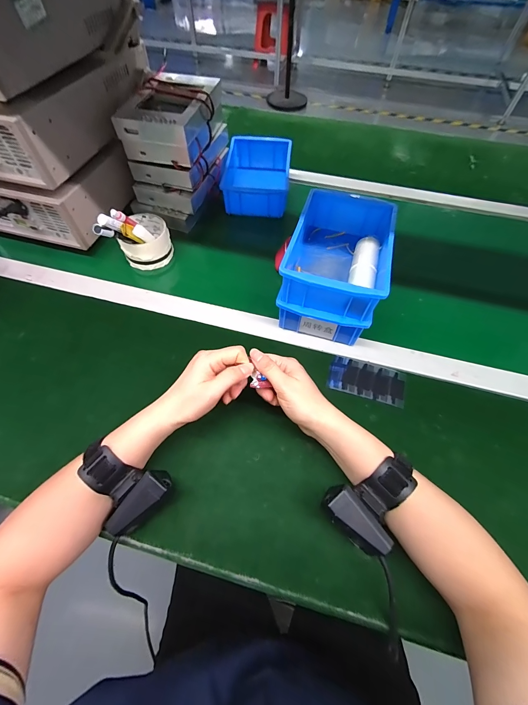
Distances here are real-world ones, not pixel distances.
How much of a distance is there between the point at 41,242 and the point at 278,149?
21.29 inches

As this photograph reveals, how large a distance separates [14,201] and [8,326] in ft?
0.679

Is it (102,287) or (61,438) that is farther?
(102,287)

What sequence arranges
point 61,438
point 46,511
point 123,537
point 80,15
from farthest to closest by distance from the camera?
point 80,15
point 61,438
point 123,537
point 46,511

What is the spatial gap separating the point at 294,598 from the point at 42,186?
64.6 cm

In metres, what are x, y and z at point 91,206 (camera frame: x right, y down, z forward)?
(-0.305, -0.258, 0.519)

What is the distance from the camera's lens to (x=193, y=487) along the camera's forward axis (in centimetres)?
34.4

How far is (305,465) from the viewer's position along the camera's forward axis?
14.22 inches

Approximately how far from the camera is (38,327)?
46.1 cm

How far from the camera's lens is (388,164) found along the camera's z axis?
0.773 metres

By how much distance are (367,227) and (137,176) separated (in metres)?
0.434

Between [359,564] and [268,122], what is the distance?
104.5cm

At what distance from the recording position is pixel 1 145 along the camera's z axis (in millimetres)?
415

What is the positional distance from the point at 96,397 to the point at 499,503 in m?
0.535

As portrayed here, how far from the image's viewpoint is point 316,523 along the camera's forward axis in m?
0.326

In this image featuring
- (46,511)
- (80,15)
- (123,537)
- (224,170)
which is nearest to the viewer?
(46,511)

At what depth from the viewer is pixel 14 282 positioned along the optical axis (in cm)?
50.6

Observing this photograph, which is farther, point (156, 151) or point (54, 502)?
point (156, 151)

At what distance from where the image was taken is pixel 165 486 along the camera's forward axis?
0.305m

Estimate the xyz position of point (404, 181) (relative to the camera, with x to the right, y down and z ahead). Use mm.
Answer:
(361, -440, 753)

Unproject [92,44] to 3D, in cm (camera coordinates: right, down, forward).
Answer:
(-26.5, -47.6, 45.3)

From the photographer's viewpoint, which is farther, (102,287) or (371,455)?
(102,287)

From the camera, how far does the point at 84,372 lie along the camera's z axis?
0.431m
